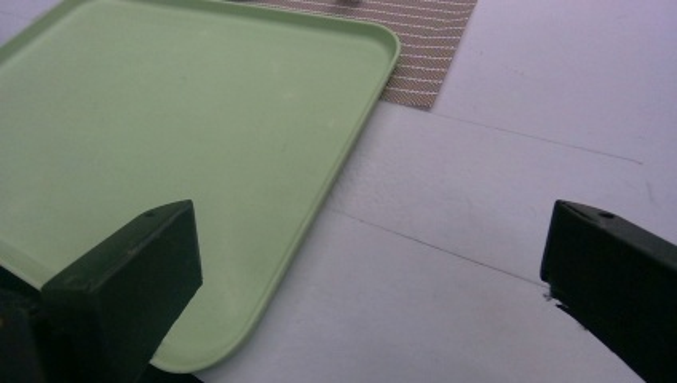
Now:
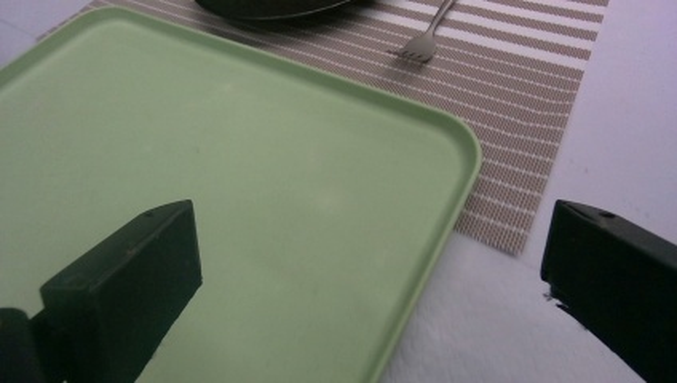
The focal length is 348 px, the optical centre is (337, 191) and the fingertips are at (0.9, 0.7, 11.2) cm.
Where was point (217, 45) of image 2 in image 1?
[193, 4]
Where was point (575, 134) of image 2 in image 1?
[475, 31]
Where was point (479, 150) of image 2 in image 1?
[399, 45]
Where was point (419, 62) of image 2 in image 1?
out of view
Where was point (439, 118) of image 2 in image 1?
[370, 29]
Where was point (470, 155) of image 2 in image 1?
[392, 49]
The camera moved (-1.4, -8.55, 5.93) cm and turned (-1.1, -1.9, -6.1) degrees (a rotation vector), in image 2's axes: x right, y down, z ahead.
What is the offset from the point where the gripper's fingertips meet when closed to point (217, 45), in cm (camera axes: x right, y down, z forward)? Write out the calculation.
Match in image 1: (193, 4)
Lens distortion: small
Without the rotation = (193, 4) rotated by (1.1, 1.9, 6.1) degrees = (226, -16)
Shift in y = -16 − 45 = -61 px
Pixels from centre = -16 − 191 = -207 px
Depth = (focal length × move down − pixels from centre × move ahead) ÷ shift = (348 × (-8.55) − (-207) × 5.93) ÷ (-61) = (-2975.4 − (-1227.51)) ÷ (-61) = -1747.89 ÷ (-61) = 28.7 cm
Right of the camera = (x − centre x) × depth ÷ focal length = (217 − 337) × 28.7 ÷ 348 = -9.9 cm
Down from the camera = (y − centre y) × depth ÷ focal length = (45 − 191) × 28.7 ÷ 348 = -12.0 cm
From the fingertips = (right, down, depth) − fingertips = (-9.9, -12.0, 28.7) − (0.9, 0.7, 11.2) = (-10.8, -12.7, 17.5) cm
Would the fingertips close on that exact spot? no
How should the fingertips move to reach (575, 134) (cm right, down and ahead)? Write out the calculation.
Match in image 1: (475, 31)
Lens distortion: small
Without the rotation = (475, 31) rotated by (1.1, 1.9, 6.1) degrees = (507, 37)
Shift in y = 37 − 134 = -97 px
Pixels from centre = 37 − 191 = -154 px
Depth = (focal length × move down − pixels from centre × move ahead) ÷ shift = (348 × (-8.55) − (-154) × 5.93) ÷ (-97) = (-2975.4 − (-913.22)) ÷ (-97) = -2062.18 ÷ (-97) = 21.3 cm
Right of the camera = (x − centre x) × depth ÷ focal length = (575 − 337) × 21.3 ÷ 348 = 14.6 cm
Down from the camera = (y − centre y) × depth ÷ focal length = (134 − 191) × 21.3 ÷ 348 = -3.5 cm
From the fingertips = (right, down, depth) − fingertips = (14.6, -3.5, 21.3) − (0.9, 0.7, 11.2) = (13.7, -4.2, 10.1) cm
Would the fingertips close on that exact spot? no
